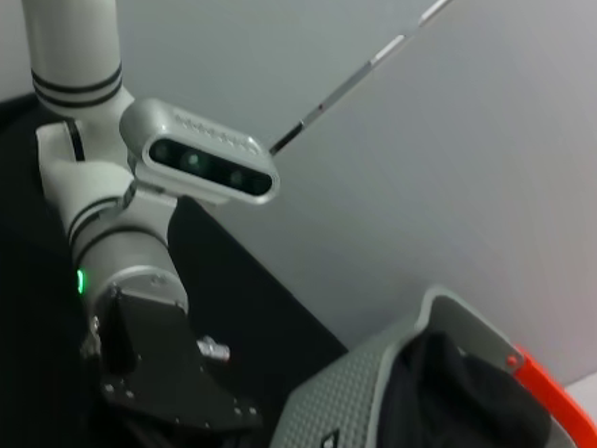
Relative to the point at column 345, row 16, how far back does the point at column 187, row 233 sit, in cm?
11.7 cm.
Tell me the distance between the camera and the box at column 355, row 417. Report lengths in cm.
66.0 cm.
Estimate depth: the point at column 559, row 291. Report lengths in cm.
82.3 cm.
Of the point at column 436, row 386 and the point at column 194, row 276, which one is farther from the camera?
The point at column 194, row 276.
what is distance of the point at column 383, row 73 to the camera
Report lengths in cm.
75.1 cm.
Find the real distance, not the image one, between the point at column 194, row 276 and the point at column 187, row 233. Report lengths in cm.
5.2 cm.
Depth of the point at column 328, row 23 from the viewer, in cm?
74.1 cm.
